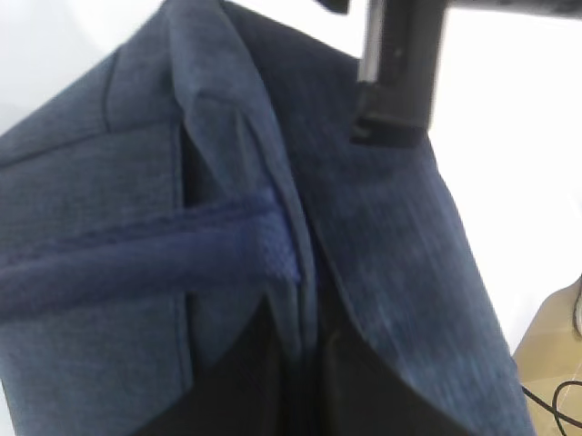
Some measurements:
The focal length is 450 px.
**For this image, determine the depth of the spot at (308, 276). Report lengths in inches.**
about 4.2 in

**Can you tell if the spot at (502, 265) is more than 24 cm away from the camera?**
yes

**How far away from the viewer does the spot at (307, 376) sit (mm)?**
about 96 mm

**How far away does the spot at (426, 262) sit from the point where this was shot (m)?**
about 0.125 m

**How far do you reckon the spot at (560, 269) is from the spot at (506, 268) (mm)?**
about 67 mm

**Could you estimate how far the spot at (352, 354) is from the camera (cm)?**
about 8.5 cm

